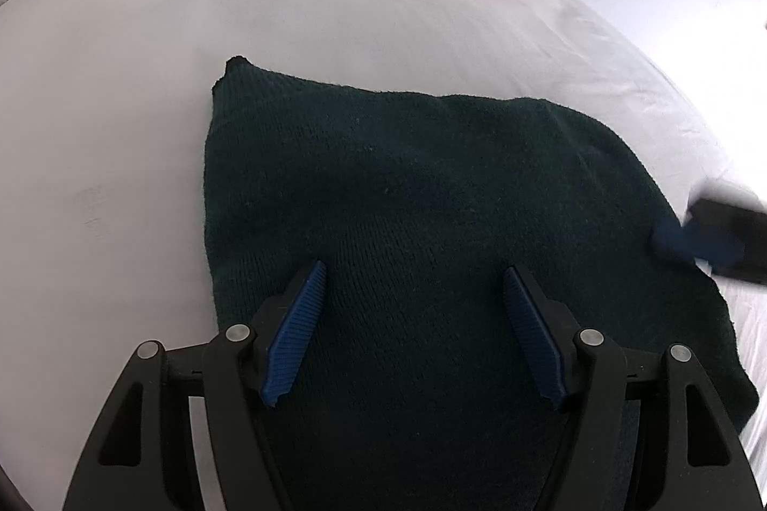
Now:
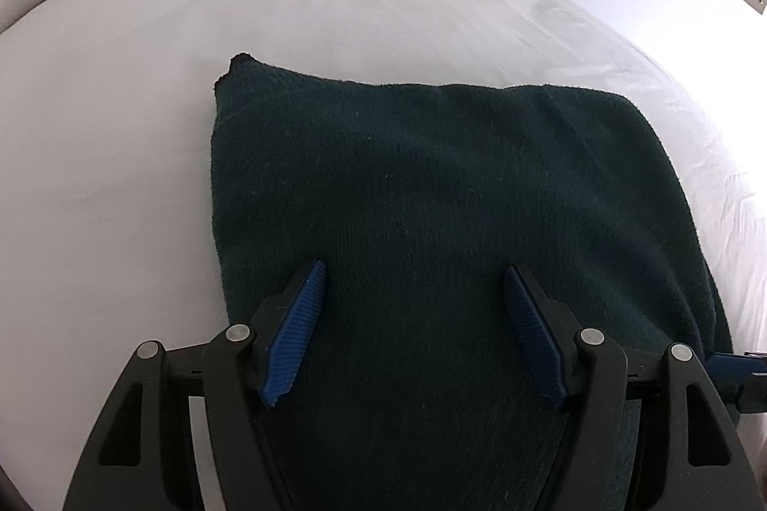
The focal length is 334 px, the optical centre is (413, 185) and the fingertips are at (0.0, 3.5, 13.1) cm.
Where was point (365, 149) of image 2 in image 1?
[365, 160]
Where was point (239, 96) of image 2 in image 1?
[235, 100]
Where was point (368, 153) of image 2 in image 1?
[368, 163]
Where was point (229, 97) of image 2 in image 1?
[225, 100]
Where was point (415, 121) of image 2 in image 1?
[416, 129]
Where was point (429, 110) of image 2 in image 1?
[430, 117]
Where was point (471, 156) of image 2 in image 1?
[472, 174]
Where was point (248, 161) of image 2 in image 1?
[244, 168]
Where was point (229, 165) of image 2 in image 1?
[224, 173]
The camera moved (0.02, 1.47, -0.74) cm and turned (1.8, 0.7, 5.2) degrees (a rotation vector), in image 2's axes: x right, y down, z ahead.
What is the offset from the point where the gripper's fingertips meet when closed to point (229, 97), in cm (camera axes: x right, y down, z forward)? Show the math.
Match in image 1: (225, 100)
Lens distortion: too large to triangulate
Depth by eye ≈ 17.2 cm
Right of the camera ≈ -11.0 cm
Down from the camera ≈ -5.3 cm
Offset = (right, down, depth) − fingertips = (-11.0, -5.3, 17.2) − (0.0, 3.5, 13.1) = (-11.0, -8.8, 4.1) cm
Between the fingers? no
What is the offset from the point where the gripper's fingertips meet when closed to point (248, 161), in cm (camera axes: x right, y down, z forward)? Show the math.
Match in image 1: (244, 168)
Lens distortion: too large to triangulate
Depth by eye ≈ 14.3 cm
Right of the camera ≈ -7.8 cm
Down from the camera ≈ -1.2 cm
Offset = (right, down, depth) − fingertips = (-7.8, -1.2, 14.3) − (0.0, 3.5, 13.1) = (-7.8, -4.7, 1.2) cm
Between the fingers? no
